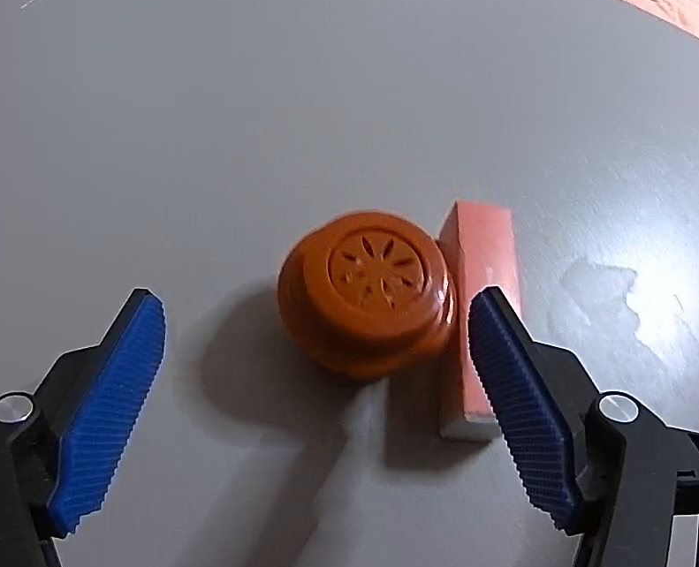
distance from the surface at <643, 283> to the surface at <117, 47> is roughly 0.233 m
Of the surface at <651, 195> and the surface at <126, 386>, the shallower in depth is the surface at <126, 386>.
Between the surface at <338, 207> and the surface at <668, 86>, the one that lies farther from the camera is the surface at <668, 86>.
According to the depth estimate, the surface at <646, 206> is 0.198 m from the camera.
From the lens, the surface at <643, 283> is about 0.179 m away.
